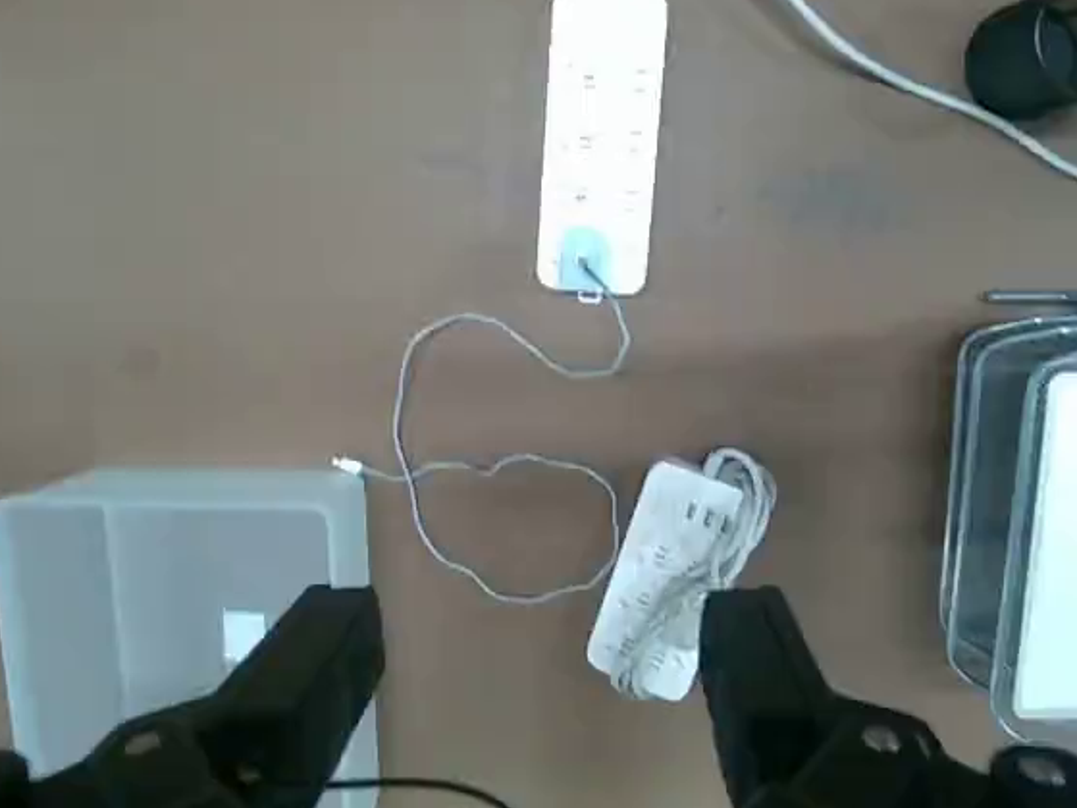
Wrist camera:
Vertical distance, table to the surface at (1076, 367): 0.162 meters.
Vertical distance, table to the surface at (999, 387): 0.052 meters.
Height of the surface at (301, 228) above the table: 0.000 meters.
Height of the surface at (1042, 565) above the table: 0.167 meters.
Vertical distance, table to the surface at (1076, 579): 0.166 meters.
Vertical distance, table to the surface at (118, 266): 0.000 meters.
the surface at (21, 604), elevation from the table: 0.088 meters.
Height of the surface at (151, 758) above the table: 0.501 meters.
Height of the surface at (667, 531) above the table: 0.036 meters.
